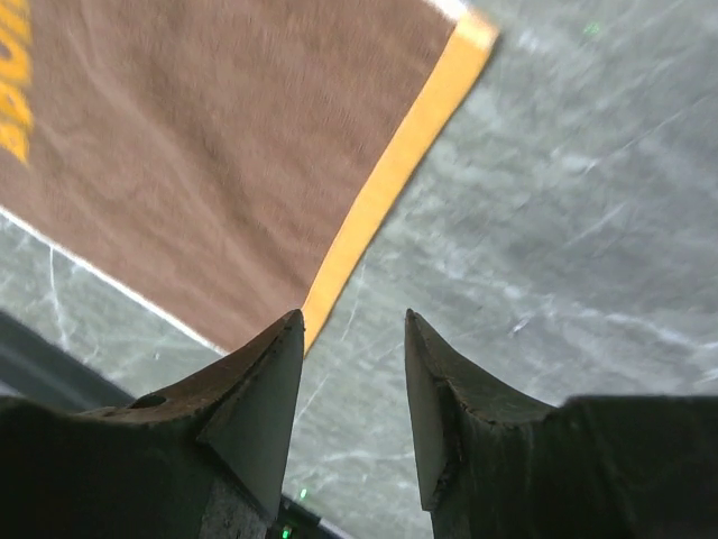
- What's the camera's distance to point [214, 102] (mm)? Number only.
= 204
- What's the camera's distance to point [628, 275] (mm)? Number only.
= 188
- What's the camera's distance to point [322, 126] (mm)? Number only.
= 194
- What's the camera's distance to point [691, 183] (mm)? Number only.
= 162
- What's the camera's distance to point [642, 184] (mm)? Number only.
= 167
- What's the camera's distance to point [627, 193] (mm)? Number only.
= 171
